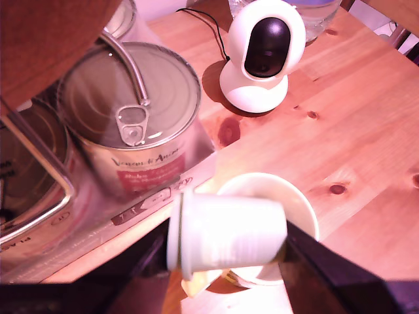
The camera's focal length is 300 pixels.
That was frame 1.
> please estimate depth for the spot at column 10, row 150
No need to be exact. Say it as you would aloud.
One hundred seventy-nine millimetres
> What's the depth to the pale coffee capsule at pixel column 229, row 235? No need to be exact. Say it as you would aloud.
Ninety-eight millimetres
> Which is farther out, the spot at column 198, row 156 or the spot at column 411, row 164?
The spot at column 411, row 164
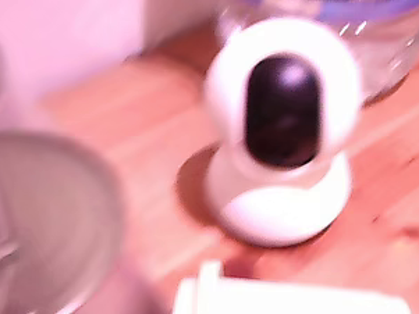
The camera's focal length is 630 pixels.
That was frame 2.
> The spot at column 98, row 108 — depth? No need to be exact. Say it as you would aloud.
Four hundred forty-three millimetres
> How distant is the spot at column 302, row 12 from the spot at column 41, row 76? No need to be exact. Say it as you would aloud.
One hundred eighty-four millimetres
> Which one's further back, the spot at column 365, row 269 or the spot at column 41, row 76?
The spot at column 41, row 76
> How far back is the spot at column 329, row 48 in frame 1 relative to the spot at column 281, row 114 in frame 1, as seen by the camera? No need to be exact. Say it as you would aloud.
Sixty-four millimetres
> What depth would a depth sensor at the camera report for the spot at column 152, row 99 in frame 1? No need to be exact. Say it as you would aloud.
Two hundred eleven millimetres
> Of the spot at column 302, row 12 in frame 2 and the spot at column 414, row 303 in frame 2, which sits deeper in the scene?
The spot at column 302, row 12 in frame 2
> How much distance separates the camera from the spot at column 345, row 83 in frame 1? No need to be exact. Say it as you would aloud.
Three hundred ninety-five millimetres
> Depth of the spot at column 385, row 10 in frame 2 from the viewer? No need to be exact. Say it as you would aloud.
Three hundred seventy-eight millimetres
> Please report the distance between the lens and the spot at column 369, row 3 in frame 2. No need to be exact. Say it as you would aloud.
Three hundred seventy-one millimetres
